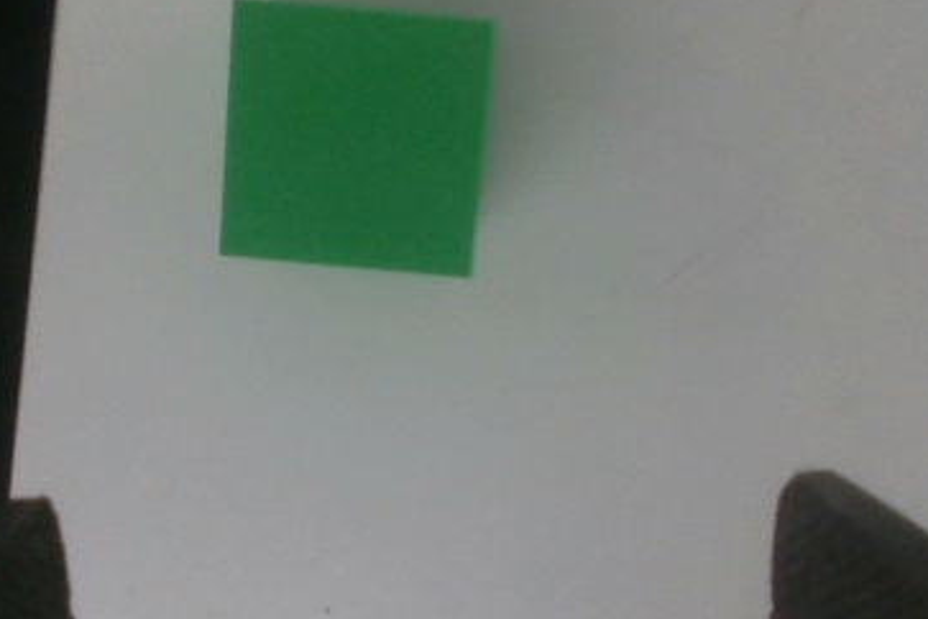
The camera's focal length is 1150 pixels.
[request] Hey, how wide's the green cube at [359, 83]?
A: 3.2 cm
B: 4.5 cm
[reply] B
